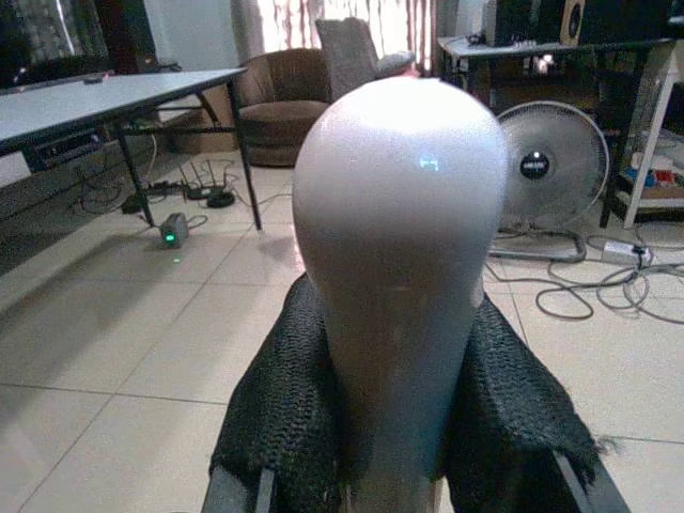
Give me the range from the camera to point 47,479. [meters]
It's about 0.868 m away.

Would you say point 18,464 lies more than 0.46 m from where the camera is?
yep

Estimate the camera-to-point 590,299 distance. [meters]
I'd estimate 1.220 m.

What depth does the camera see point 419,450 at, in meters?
About 0.065 m.

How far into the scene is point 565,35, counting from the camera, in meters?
That's 1.417 m.

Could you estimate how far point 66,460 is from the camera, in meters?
Roughly 0.897 m from the viewpoint.

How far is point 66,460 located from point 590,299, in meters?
Roughly 1.333 m.

